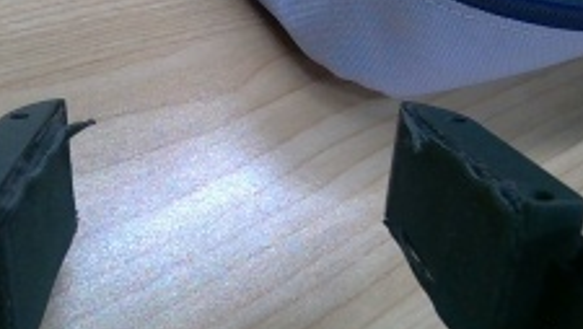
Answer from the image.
Question: How far away from the viewer does pixel (242, 91) sit? I need it in inches.
Answer: 5.9in

Question: Depth to pixel (164, 45), please. I need it in inches.
Answer: 5.8in

Question: Is pixel (485, 296) nearer to the point the photo was taken from than pixel (379, 112)? (Y/N)
Answer: Y

Question: How far from pixel (320, 169) is pixel (242, 91)? I need it in inches.
Answer: 1.1in

